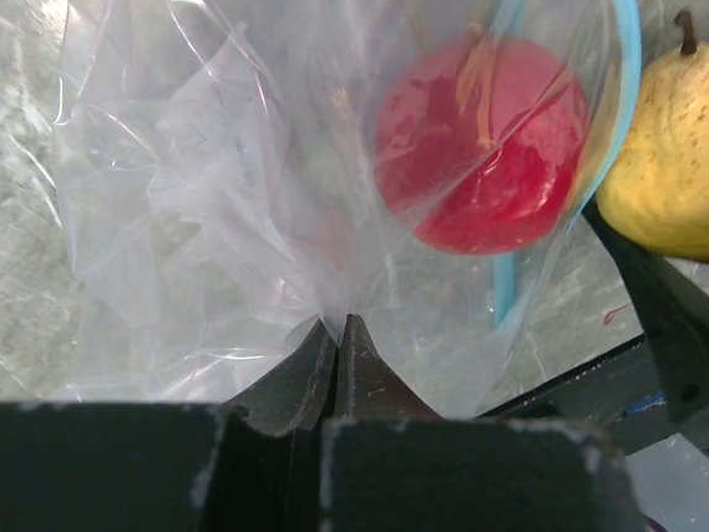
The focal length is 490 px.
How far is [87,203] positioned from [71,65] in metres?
0.055

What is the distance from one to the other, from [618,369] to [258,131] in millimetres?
277

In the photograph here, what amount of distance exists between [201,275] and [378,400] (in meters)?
0.168

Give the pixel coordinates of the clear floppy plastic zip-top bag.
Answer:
(204, 176)

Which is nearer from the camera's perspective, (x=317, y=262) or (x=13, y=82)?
(x=13, y=82)

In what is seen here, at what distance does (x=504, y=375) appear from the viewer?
0.308 m

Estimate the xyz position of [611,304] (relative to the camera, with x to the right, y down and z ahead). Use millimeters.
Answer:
(153, 23, 286)

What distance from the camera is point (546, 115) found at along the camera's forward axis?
0.506 ft

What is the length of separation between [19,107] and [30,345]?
4.75 inches

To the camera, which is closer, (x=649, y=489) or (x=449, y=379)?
(x=449, y=379)

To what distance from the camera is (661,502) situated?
434 millimetres

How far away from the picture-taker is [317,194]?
0.216 metres

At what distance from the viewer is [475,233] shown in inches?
6.75

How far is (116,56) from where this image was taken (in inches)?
6.91

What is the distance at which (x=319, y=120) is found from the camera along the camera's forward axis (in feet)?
0.649

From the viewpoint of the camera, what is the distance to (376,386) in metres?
0.089

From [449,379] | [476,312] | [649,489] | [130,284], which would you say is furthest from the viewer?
[649,489]

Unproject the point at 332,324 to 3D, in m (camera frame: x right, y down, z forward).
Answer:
(-0.006, 0.016, 0.133)
